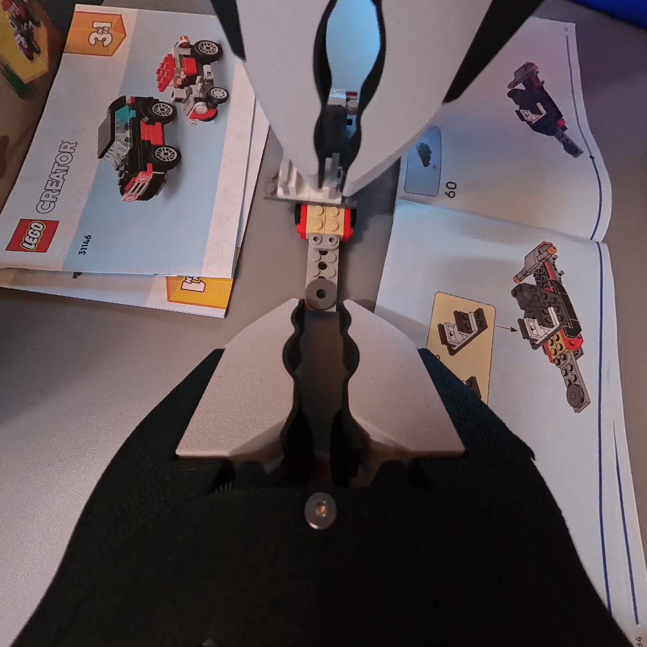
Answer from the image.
Distance from point (45, 295) to point (536, 429) in centimetres?
=> 25.7cm.
depth check: point (455, 320) vs point (534, 30), which is farther
=> Point (534, 30).
Range to point (536, 429) in centimetres?
=> 13.4cm.
Kindly provide the distance between point (4, 604) and point (455, 320). Give it in centimetres.
=> 23.1cm.
Compute the depth of point (4, 604) in camera coordinates. Give it in centimetres.
=> 10.8cm.
I need the actual distance from point (409, 419) to point (539, 369), not the on-screen one. Give it in centimetres.
=> 11.4cm.
What's the z-distance of point (409, 419) from the camera in centimetres?
=> 7.0cm.
